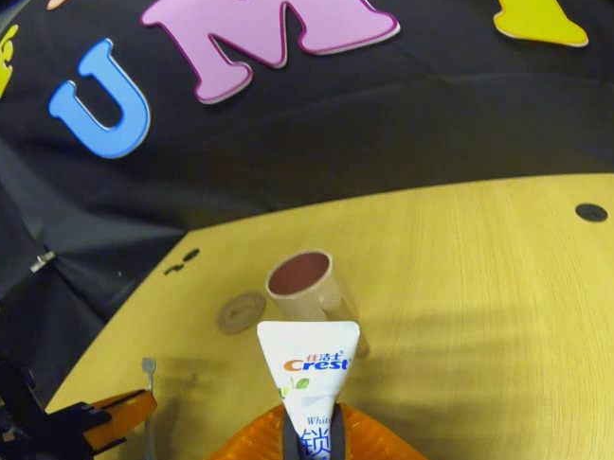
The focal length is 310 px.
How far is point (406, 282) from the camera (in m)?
0.37
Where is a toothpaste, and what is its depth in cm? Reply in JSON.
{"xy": [306, 345], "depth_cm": 14.0}
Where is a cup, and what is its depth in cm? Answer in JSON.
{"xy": [328, 303], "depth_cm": 26.4}
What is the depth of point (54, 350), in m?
0.85
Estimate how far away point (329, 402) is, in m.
0.12
